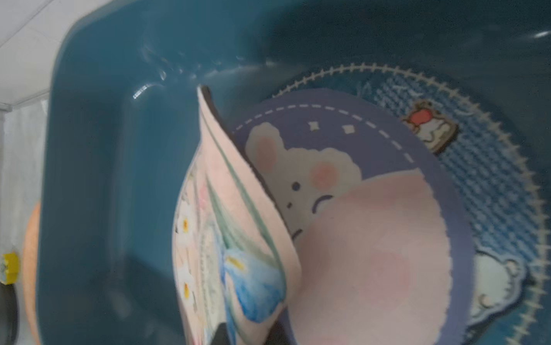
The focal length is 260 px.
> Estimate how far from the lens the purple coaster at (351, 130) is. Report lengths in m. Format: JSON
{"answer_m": 0.152}
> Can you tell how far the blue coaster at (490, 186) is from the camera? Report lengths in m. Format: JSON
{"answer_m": 0.124}
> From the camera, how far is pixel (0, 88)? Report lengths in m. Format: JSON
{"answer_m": 0.413}
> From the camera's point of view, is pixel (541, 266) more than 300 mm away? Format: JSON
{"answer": false}
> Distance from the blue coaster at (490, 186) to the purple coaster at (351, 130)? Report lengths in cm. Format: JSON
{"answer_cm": 6.5}
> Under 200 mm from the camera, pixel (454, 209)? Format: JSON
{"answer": true}
